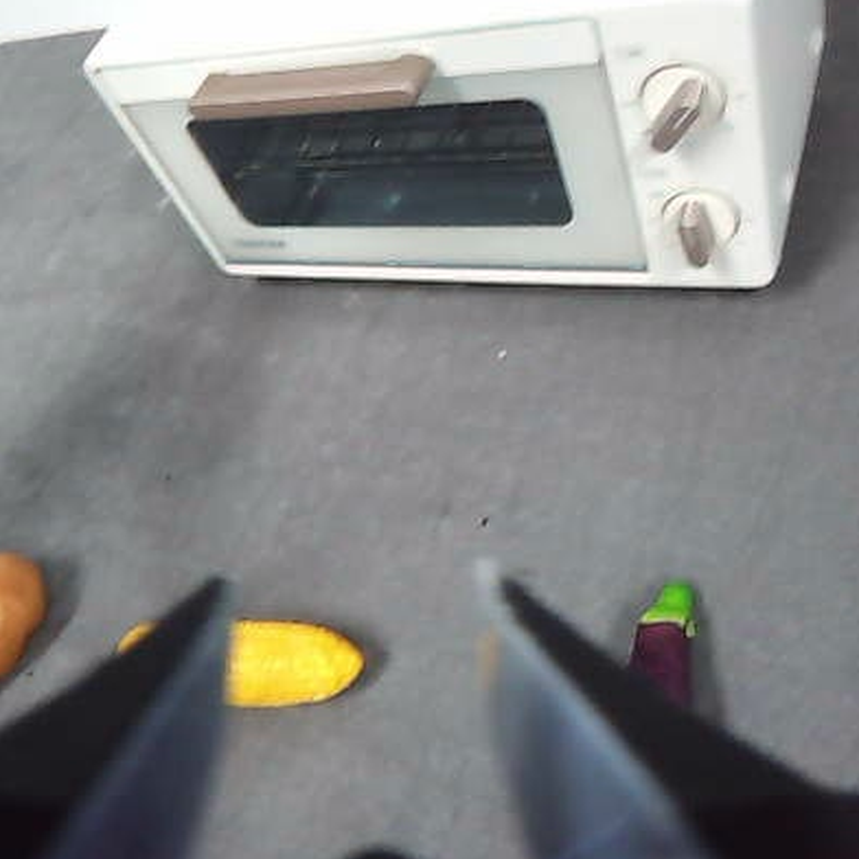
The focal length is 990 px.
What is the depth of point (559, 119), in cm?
47.2
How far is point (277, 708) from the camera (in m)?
0.502
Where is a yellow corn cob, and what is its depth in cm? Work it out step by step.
Pixel: (283, 662)
Edge pixels: (294, 623), (294, 704)
Apparent size = 704 − 623 = 81 px
True size ≈ 3.8 cm
Distance from the camera = focal length × true size ÷ apparent size = 990 × 3.8 ÷ 81 = 46.4 cm
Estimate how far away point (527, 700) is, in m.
0.108
